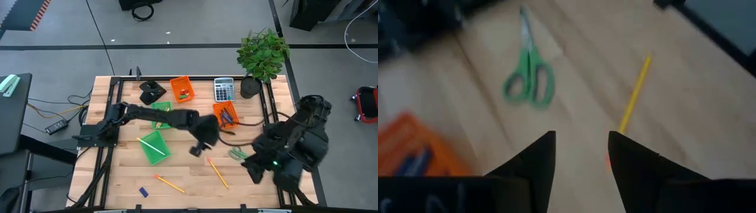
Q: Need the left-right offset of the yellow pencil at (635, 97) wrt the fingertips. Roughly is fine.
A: Something like 8 cm right.
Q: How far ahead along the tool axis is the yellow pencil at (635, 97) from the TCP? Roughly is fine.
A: Around 15 cm to go.
